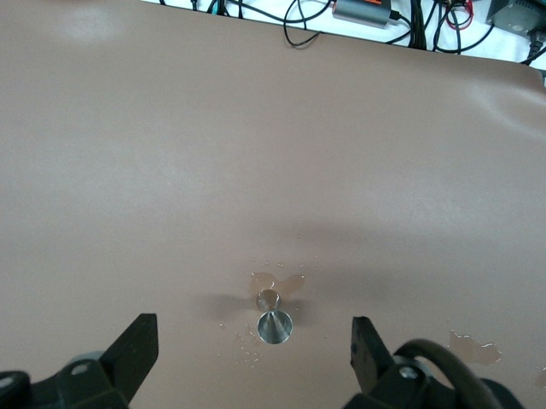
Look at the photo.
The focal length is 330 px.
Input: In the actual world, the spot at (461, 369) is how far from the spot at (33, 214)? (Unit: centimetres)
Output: 61.7
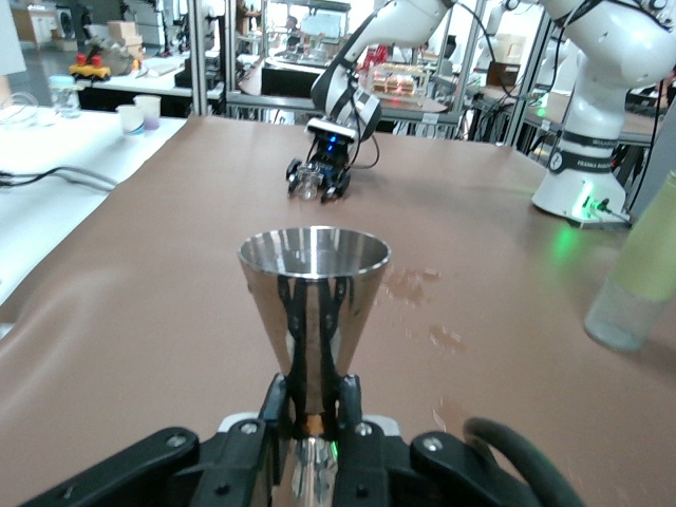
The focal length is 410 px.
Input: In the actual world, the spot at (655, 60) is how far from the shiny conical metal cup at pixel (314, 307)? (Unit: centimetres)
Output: 96.0
